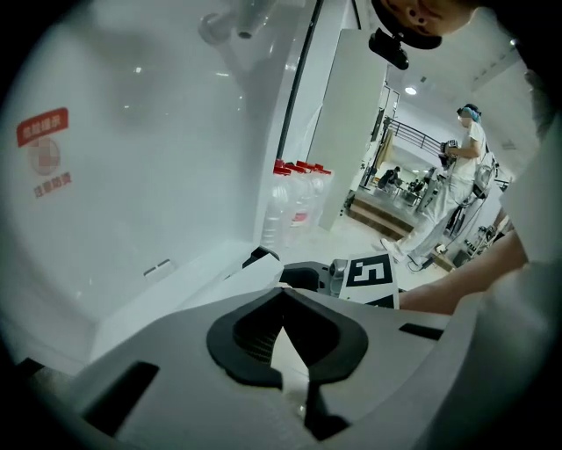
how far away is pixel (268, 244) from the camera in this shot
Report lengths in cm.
57.5 cm.
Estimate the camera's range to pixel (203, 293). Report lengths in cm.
12.7 cm.
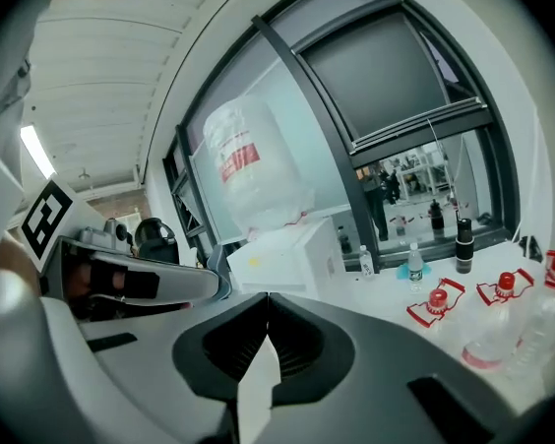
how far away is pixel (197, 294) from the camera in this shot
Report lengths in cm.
10.8 cm.
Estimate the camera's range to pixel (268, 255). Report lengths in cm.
37.4 cm.
